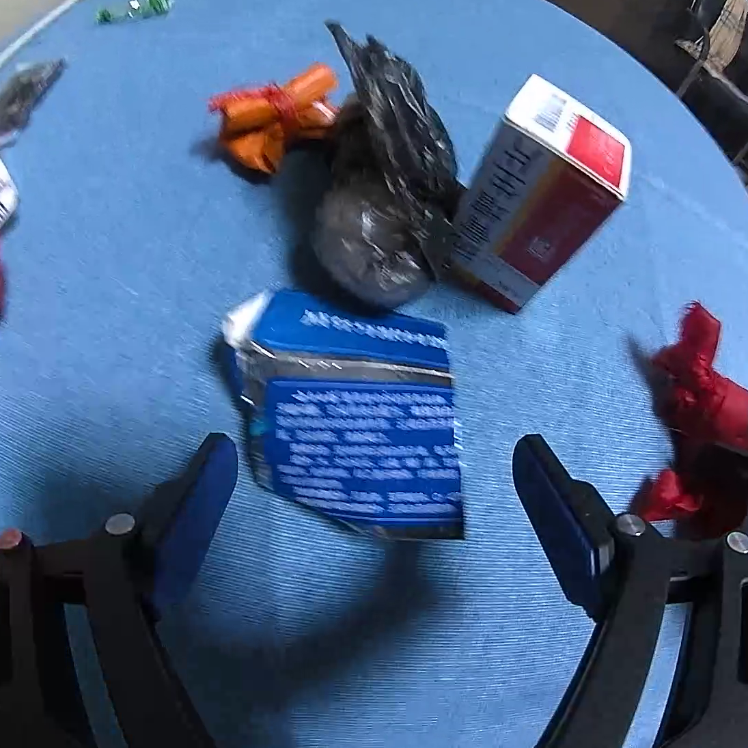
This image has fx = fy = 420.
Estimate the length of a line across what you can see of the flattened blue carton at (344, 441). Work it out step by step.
True size ≈ 7.2 cm
Edge pixels: (337, 310), (350, 531)
Apparent size = √((350 − 337)² + (531 − 310)²) = 221 px
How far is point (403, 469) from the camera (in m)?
0.122
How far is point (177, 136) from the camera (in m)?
0.185
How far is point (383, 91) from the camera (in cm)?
11.1
